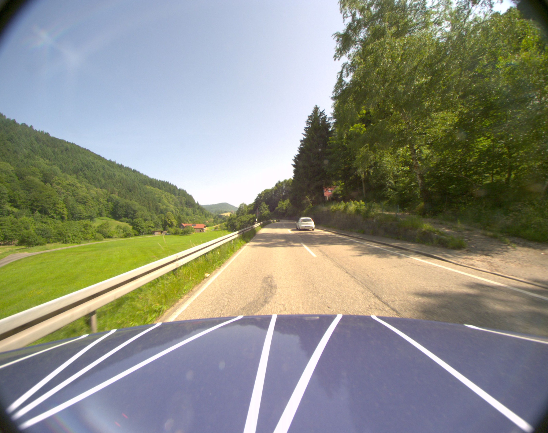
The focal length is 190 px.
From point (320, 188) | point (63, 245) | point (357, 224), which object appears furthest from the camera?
point (63, 245)

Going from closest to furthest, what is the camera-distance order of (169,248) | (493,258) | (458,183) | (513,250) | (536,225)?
(493,258), (513,250), (536,225), (458,183), (169,248)

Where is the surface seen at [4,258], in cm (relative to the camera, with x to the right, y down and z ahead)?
(-7406, 1076, 5275)

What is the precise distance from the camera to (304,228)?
755 inches

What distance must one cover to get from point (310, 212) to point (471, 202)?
3017cm

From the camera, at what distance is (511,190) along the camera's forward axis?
30.6 feet

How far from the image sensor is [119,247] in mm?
72001

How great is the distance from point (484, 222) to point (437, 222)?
222cm

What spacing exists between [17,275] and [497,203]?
6769 centimetres

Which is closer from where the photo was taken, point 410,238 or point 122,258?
point 410,238

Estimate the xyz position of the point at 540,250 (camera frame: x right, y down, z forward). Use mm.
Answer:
(8963, 1079, 6508)

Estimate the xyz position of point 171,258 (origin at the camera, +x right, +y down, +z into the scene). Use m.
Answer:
(-25.10, 9.60, 46.51)

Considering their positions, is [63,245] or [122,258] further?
[63,245]

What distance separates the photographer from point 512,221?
8.38 meters

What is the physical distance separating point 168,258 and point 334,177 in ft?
138

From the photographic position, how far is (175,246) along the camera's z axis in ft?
230

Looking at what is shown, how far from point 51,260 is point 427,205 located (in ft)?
262

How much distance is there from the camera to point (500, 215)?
30.1 ft

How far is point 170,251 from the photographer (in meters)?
60.0

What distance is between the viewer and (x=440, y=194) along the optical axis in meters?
14.4

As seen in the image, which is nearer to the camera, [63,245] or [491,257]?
[491,257]

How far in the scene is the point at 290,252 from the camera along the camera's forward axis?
895 centimetres

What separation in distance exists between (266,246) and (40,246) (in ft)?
336
